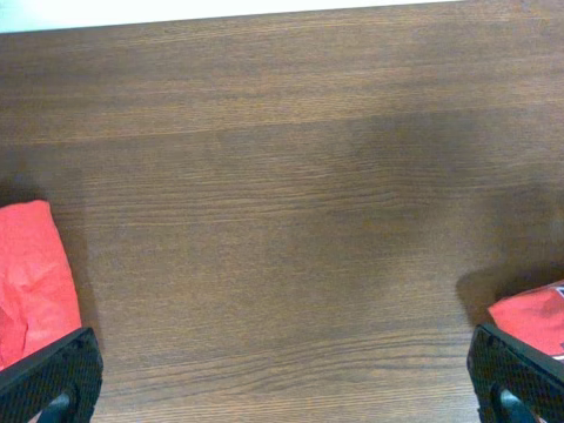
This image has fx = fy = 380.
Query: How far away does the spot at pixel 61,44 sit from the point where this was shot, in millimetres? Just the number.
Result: 453
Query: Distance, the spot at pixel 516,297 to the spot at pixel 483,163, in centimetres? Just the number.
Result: 15.1
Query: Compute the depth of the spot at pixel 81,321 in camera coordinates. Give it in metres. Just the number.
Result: 0.380
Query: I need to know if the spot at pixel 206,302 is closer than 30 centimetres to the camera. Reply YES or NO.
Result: NO
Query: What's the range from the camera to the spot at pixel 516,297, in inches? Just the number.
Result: 13.5
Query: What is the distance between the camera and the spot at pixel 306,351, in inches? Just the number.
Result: 14.6
